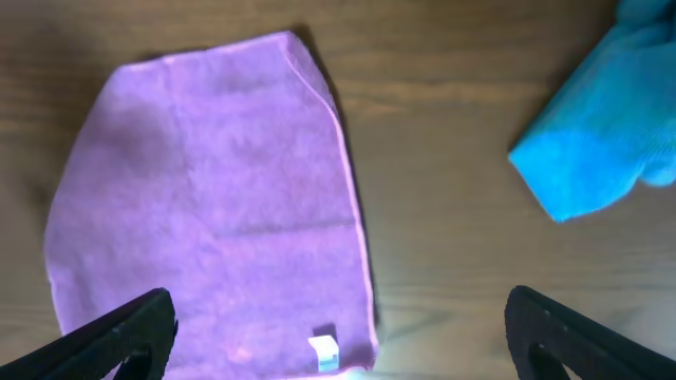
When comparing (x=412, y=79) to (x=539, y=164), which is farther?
(x=412, y=79)

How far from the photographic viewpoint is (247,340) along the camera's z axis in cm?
31.9

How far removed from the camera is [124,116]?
305 mm

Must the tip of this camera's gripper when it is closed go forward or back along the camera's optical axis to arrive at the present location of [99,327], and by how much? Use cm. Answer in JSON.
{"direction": "back", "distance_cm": 2.5}

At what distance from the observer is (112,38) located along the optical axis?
11.73 inches

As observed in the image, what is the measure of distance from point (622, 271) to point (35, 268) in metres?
0.53

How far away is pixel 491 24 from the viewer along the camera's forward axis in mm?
275

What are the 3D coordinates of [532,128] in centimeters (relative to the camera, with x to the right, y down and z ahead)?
(15.6, -4.8, 26.9)

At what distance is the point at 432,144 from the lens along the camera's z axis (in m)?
0.29

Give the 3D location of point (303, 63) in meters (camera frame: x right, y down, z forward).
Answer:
(-0.026, -0.105, 0.288)

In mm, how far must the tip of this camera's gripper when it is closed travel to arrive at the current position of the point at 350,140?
213

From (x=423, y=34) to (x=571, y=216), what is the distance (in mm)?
197

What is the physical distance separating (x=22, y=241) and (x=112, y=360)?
0.36 meters

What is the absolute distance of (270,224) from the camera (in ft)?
1.00

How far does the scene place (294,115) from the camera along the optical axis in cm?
29.4

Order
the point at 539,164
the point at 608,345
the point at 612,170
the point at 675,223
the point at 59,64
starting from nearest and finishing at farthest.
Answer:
the point at 608,345 → the point at 612,170 → the point at 539,164 → the point at 675,223 → the point at 59,64

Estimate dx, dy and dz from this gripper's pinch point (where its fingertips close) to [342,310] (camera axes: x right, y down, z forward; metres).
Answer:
(0.007, 0.075, 0.214)

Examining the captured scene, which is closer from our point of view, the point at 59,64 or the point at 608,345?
the point at 608,345

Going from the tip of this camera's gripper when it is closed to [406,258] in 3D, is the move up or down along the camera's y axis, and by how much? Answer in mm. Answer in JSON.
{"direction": "down", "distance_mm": 26}

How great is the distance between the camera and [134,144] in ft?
1.01

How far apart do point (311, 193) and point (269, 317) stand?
121 mm

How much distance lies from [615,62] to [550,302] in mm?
224

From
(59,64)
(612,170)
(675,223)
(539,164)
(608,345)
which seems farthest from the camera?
(59,64)

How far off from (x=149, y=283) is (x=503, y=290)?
1.059 feet

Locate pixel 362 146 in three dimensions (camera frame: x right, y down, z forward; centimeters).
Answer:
(2.4, -3.6, 29.3)

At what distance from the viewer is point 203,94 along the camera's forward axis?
29.8cm
